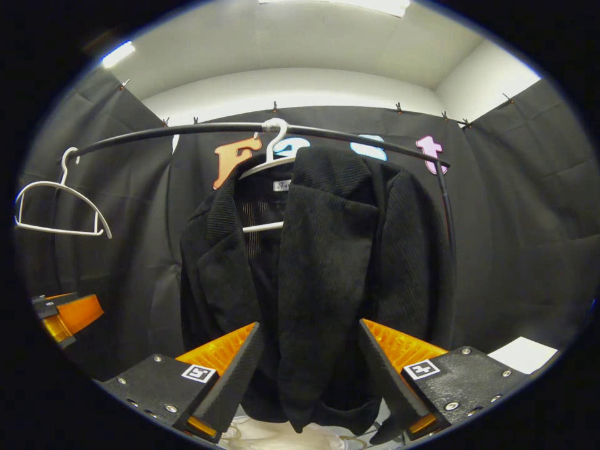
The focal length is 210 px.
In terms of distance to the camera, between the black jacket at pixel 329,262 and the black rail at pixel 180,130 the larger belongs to the black rail.
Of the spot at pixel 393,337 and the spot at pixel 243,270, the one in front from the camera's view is the spot at pixel 393,337.
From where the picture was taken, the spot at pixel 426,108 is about 143 cm away.
